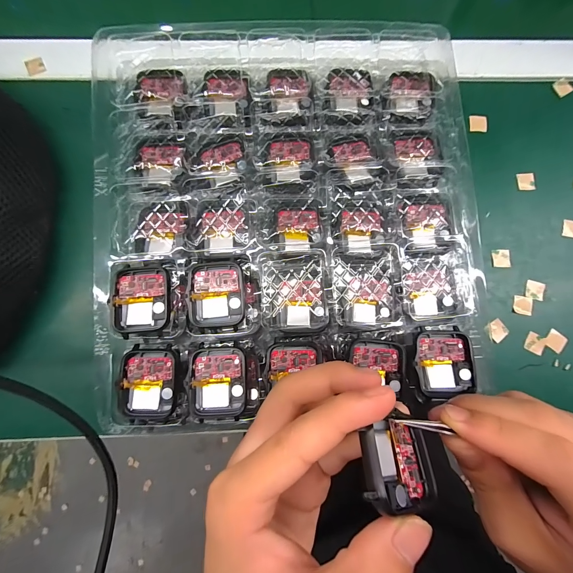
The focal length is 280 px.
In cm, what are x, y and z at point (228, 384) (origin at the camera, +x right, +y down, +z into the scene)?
(-3.8, 6.4, 18.3)

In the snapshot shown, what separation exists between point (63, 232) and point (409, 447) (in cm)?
28.7

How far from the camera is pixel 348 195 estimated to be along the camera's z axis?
19.9 centimetres

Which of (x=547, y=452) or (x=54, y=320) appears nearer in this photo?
(x=547, y=452)

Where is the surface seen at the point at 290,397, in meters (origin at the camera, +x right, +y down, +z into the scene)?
(0.002, 0.057, 0.144)

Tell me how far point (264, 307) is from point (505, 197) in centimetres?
23.7

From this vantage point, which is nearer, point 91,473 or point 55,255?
point 55,255

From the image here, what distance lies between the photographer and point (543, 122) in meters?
0.263

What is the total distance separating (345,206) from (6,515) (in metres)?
1.213

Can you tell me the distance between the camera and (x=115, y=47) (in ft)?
0.673

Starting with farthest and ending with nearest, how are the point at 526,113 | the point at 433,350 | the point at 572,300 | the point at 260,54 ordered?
the point at 526,113 → the point at 572,300 → the point at 260,54 → the point at 433,350

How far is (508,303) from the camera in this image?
0.762 ft

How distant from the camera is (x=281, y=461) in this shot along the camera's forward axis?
0.112 m

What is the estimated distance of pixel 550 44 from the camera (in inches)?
10.45

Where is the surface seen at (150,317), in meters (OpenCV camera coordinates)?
(-0.089, 0.020, 0.183)

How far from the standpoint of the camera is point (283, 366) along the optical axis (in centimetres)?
18.4

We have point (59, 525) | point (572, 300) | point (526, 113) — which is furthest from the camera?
point (59, 525)

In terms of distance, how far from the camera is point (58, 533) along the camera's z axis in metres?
0.781

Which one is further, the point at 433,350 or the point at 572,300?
the point at 572,300

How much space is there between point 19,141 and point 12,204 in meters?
0.055

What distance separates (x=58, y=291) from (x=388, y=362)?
0.263 meters

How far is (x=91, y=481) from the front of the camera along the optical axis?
2.770 ft

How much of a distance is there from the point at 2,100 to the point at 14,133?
0.025m
